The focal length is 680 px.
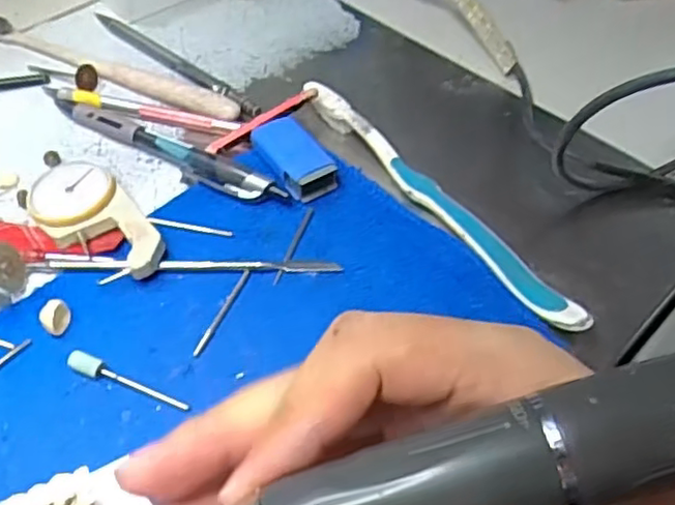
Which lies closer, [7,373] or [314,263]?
[7,373]

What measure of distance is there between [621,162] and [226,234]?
19.3cm

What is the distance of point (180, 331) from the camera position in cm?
26.9

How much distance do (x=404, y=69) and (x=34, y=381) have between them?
9.82 inches

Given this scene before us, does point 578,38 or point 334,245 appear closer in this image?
point 334,245

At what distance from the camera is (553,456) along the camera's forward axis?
13.7 cm

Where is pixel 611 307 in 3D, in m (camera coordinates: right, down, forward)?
(0.112, 0.023, 0.278)

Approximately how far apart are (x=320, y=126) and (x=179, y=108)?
0.241 ft

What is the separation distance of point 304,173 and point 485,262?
89 millimetres

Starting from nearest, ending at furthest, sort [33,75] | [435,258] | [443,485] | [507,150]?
[443,485] → [435,258] → [507,150] → [33,75]

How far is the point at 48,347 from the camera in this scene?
0.263m

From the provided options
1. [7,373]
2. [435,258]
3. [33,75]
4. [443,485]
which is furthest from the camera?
[33,75]

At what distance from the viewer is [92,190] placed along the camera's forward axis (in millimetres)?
301

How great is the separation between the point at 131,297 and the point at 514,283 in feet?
0.517

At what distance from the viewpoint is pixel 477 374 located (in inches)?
6.26

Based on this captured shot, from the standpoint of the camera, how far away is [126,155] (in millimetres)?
335

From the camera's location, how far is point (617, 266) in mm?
292

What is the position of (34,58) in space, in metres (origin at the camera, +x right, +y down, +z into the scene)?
(-0.172, -0.110, 0.385)

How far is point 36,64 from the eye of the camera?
1.245 ft

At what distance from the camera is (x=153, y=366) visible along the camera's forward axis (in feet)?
0.850

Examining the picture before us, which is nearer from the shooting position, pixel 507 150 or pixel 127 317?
pixel 127 317

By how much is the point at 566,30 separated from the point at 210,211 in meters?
0.252

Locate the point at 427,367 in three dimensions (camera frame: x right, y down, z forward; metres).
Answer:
(0.020, 0.026, 0.155)
